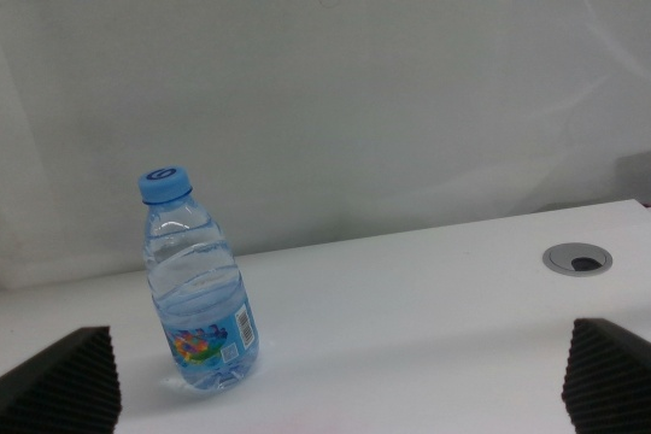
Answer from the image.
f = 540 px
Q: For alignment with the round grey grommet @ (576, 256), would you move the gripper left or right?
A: For the round grey grommet @ (576, 256), it's right.
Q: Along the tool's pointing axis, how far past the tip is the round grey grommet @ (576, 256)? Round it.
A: About 35 cm.
